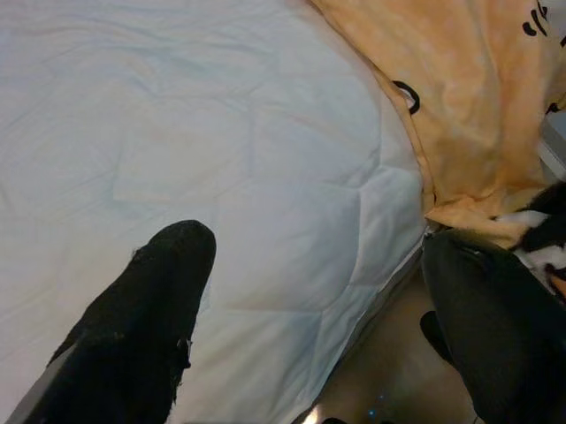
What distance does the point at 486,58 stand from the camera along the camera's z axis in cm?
34.1

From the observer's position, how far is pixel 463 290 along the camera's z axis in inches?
3.08

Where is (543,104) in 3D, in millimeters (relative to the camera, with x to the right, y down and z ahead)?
(249, -106, 350)

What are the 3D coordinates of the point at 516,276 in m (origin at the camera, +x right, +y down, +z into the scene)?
(0.046, 0.013, 0.072)

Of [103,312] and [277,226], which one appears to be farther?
[277,226]

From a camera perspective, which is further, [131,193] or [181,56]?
[181,56]

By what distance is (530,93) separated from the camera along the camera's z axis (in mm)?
348

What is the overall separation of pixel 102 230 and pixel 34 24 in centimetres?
32.8

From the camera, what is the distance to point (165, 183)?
1.039ft

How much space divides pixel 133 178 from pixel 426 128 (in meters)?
0.266

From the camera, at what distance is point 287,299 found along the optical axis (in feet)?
0.944

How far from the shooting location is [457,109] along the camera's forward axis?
0.333m

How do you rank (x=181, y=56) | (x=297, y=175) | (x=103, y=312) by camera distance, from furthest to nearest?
(x=181, y=56) → (x=297, y=175) → (x=103, y=312)

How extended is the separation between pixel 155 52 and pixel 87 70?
0.078 m

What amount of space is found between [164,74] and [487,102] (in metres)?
0.325

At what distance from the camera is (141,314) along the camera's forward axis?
0.208 ft

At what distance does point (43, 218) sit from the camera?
0.312 m

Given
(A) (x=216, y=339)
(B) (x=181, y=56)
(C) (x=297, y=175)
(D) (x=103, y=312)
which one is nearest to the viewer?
(D) (x=103, y=312)

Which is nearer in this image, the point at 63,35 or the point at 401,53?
the point at 401,53

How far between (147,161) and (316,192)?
158 mm

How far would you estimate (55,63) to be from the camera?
16.01 inches

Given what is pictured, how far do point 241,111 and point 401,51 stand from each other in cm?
16.1

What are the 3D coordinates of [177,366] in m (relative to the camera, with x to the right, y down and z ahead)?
(-0.023, 0.032, 0.074)
